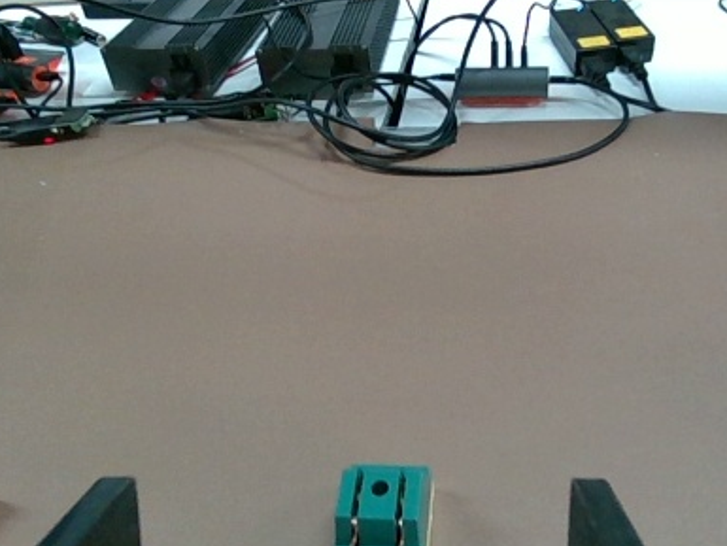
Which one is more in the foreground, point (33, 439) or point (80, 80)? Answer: Point (33, 439)
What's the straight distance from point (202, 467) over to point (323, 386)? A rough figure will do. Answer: 0.09 m
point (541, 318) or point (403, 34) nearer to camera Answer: Point (541, 318)
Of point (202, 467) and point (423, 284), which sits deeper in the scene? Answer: Point (423, 284)
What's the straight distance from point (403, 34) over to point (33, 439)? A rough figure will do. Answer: 0.61 m
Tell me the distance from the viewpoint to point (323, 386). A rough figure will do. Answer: 0.48 m
